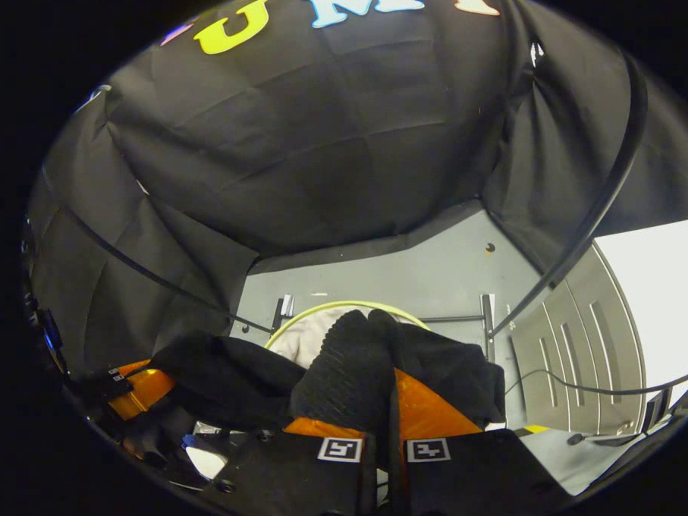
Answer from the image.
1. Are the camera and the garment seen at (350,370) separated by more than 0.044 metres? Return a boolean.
True
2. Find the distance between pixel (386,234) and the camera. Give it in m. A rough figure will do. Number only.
0.99
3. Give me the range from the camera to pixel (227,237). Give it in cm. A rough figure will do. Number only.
101
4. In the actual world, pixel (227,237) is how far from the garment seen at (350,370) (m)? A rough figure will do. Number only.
1.06
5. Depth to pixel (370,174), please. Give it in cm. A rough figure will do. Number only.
76
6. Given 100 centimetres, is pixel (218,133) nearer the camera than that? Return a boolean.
True
